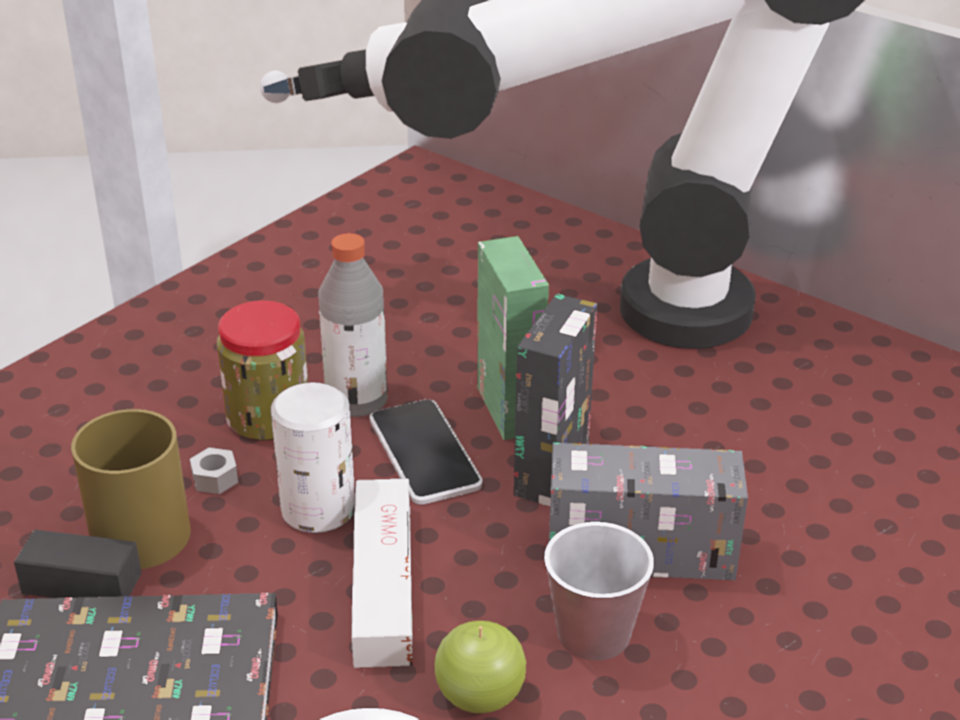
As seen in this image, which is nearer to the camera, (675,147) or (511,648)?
(511,648)

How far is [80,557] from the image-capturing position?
1.19 m

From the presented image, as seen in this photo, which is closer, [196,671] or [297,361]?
[196,671]

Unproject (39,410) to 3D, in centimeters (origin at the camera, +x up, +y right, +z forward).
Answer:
(-5.0, -43.4, 141.4)

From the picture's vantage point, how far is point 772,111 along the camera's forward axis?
4.508 feet

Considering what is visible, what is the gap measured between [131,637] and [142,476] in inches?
5.18

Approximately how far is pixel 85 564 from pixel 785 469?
63.6 centimetres

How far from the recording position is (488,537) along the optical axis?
1.27 meters

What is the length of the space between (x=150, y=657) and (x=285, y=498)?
0.20 metres

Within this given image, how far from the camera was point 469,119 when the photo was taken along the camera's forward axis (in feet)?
4.46

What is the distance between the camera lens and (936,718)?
1102 mm

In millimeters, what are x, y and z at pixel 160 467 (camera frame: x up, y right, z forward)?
(-89, -264, 1188)

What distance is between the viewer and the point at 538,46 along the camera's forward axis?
1336 mm

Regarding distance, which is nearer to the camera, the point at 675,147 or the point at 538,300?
the point at 538,300

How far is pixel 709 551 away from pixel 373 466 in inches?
13.00

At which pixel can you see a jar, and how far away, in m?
[259,363], 1.318 m

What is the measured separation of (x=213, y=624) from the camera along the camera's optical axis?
1145mm

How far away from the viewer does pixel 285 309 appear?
1357 mm
